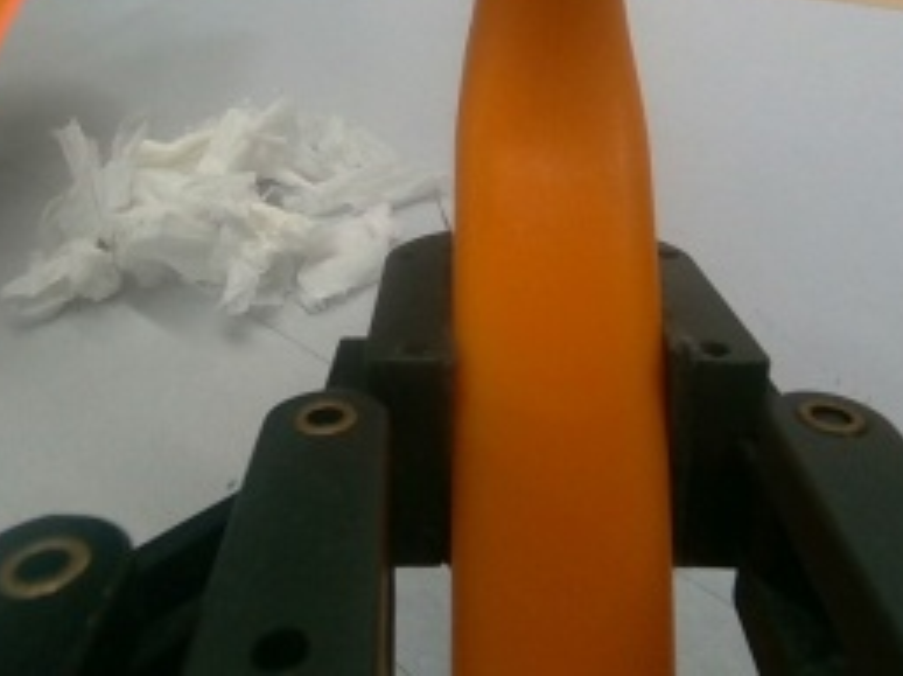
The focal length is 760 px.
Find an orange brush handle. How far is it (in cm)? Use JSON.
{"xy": [561, 544], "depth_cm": 7.2}
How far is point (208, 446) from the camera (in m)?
0.228
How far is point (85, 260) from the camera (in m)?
0.274
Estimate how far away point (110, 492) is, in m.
0.221
